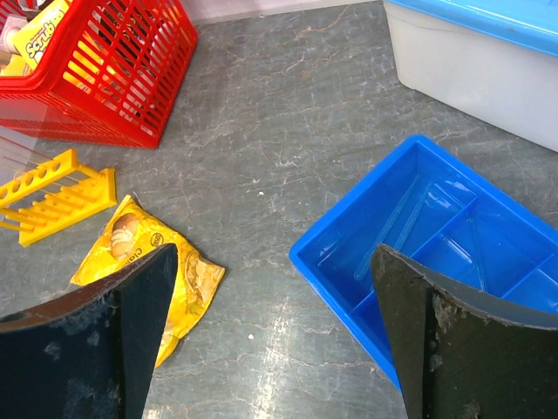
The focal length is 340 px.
Operator: do i go right to grab the storage box near [481, 56]? Return JSON.
Robot: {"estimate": true}
Operator: Left of the end effector or right of it, where's the blue lid near [521, 22]? Return JSON.
Robot: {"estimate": "right"}
Operator: Tell me how far into the scene the storage box near [481, 56] sits, measured from the camera. Measure in cm. Return JSON.
Robot: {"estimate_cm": 32.9}
Operator: Advance the TCP 34cm along its approach direction: would it remain short of the blue lid near [521, 22]? Return JSON.
Robot: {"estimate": false}
